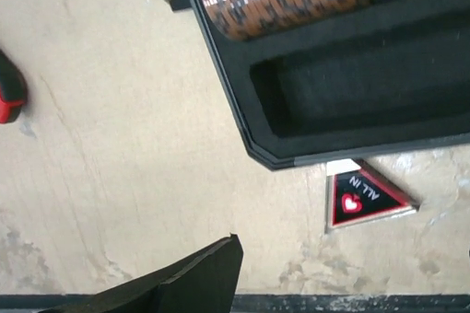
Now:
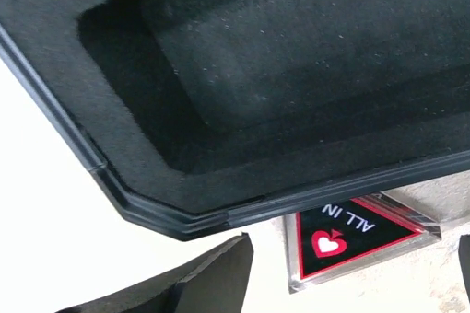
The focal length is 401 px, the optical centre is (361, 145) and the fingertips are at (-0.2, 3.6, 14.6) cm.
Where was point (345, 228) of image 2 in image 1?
[361, 195]
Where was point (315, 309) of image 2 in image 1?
[339, 251]
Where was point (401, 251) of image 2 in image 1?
[396, 219]
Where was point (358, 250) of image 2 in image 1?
[368, 211]
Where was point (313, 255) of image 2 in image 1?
[341, 210]
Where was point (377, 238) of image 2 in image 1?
[380, 205]
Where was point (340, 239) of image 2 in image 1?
[358, 202]
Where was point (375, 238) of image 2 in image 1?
[379, 205]
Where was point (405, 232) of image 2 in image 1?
[397, 204]
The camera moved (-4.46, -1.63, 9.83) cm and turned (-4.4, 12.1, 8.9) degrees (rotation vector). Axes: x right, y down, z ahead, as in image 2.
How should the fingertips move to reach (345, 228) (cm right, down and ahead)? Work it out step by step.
In image 1: (361, 195)
Lens distortion: small
Without the rotation = (361, 195) rotated by (4.4, -12.1, -8.9) degrees = (281, 171)
Parallax in x = 281 - 345 = -64 px
Pixels from centre = 281 - 361 = -80 px
Depth = (focal length * move right - pixels from centre * move ahead) / parallax = (401 * (-4.46) - (-80) * 9.83) / (-64) = (-1788.46 - (-786.4)) / (-64) = -1002.06 / (-64) = 15.7 cm
Right of the camera = (x - centre x) * depth / focal length = (345 - 361) * 15.7 / 401 = -0.6 cm
Down from the camera = (y - centre y) * depth / focal length = (228 - 145) * 15.7 / 401 = 3.2 cm
From the fingertips = (right, down, depth) - fingertips = (-0.6, 3.2, 15.7) - (-0.2, 3.6, 14.6) = (-0.4, -0.4, 1.1) cm
Between the fingers? maybe
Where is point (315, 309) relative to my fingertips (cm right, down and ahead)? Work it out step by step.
In image 1: (339, 251)
Lens distortion: small
Without the rotation = (339, 251) rotated by (4.4, -12.1, -8.9) degrees = (268, 230)
Parallax in y = 230 - 309 = -79 px
Pixels from centre = 230 - 145 = 85 px
Depth = (focal length * move down - pixels from centre * move ahead) / parallax = (401 * (-1.63) - 85 * 9.83) / (-79) = (-653.63 - 835.55) / (-79) = -1489.18 / (-79) = 18.9 cm
Right of the camera = (x - centre x) * depth / focal length = (315 - 361) * 18.9 / 401 = -2.2 cm
Down from the camera = (y - centre y) * depth / focal length = (309 - 145) * 18.9 / 401 = 7.7 cm
From the fingertips = (right, down, depth) - fingertips = (-2.2, 7.7, 18.9) - (-0.2, 3.6, 14.6) = (-2.0, 4.1, 4.3) cm
Between the fingers? no
